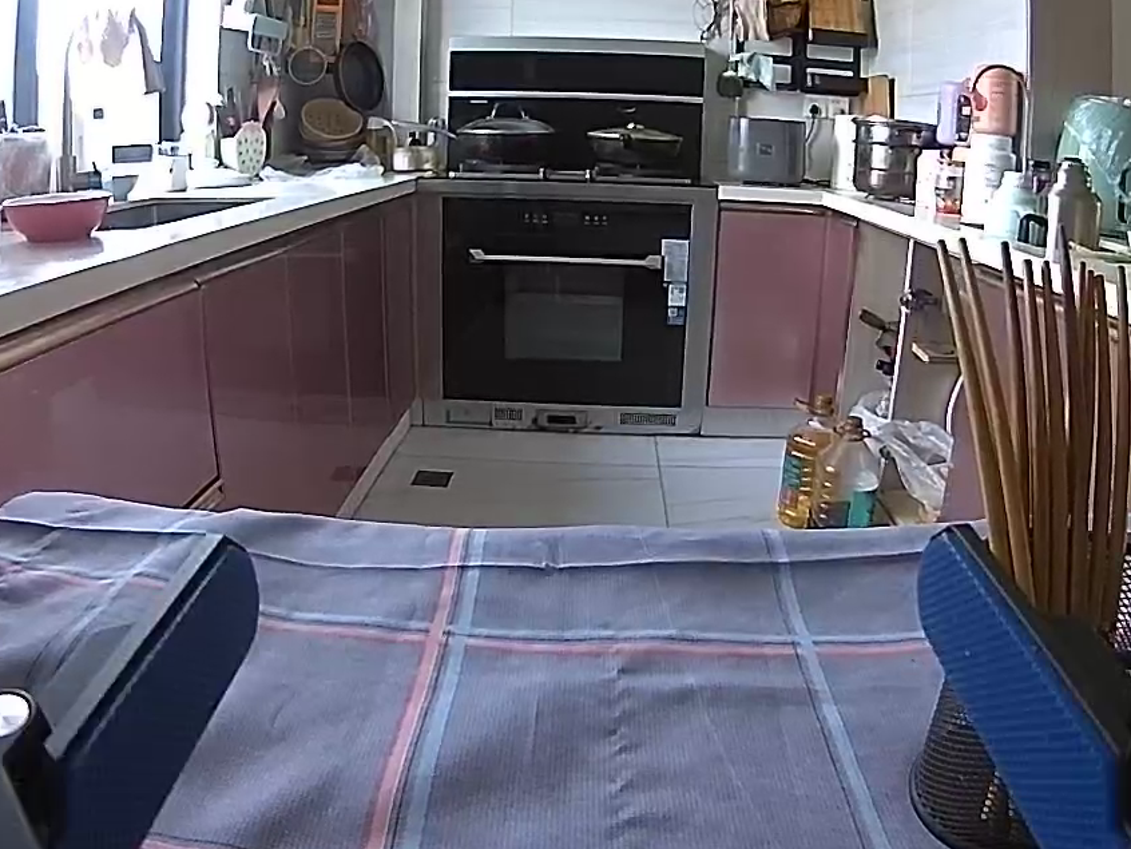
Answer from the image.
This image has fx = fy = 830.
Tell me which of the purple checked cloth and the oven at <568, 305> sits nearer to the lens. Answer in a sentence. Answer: The purple checked cloth is closer to the camera.
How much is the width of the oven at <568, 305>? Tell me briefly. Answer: Close to 0.85 metres.
